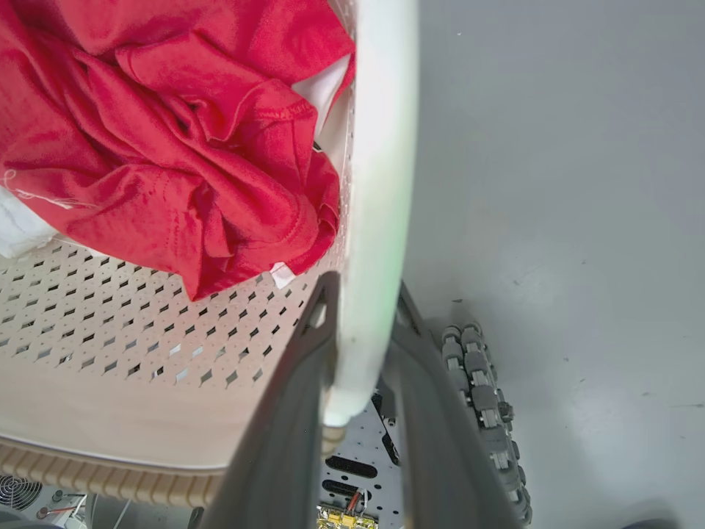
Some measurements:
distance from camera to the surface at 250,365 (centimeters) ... 18.7
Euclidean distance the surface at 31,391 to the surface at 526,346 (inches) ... 13.1
